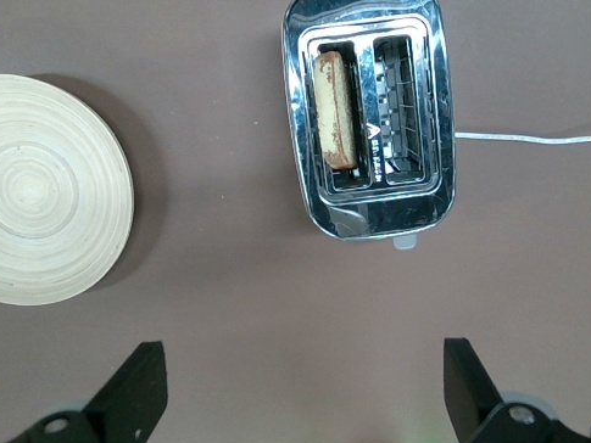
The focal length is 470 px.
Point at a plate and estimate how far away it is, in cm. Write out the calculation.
Location: (39, 188)
Edge pixels: (38, 80), (38, 303)
Apparent size = 303 − 80 = 223 px
Physical size ≈ 29.8 cm
Distance = focal length × physical size / apparent size = 470 × 29.8 / 223 = 62.8 cm
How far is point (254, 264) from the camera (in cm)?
66.0
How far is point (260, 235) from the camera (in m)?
0.653
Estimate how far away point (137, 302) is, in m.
0.668
